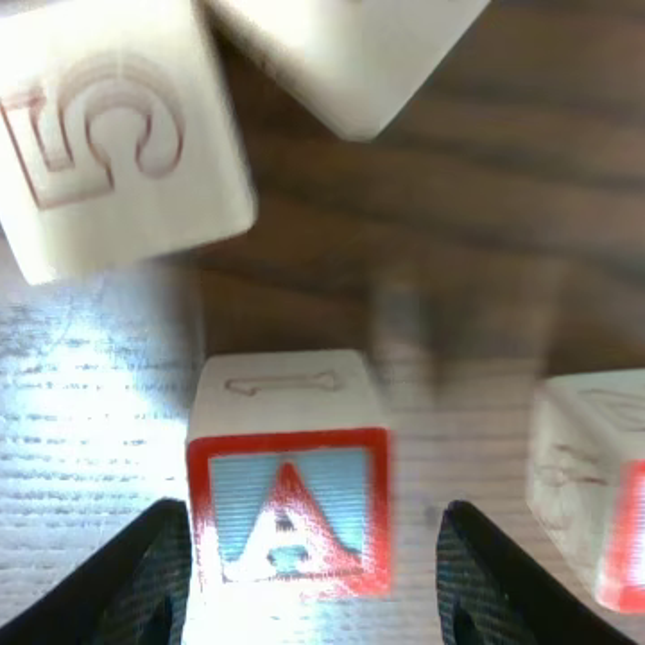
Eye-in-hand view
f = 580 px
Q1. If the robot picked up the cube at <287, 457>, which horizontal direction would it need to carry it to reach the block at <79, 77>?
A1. left

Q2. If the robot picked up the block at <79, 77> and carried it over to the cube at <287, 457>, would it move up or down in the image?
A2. down

